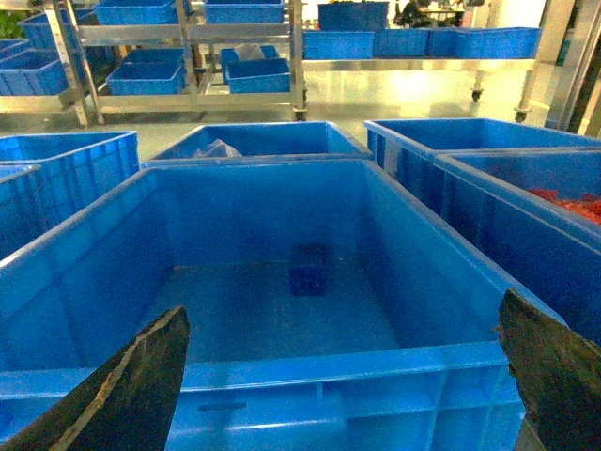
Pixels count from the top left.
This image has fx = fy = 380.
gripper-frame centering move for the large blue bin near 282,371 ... 0.02 m left / 0.05 m down.
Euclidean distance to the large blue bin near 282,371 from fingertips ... 0.06 m.
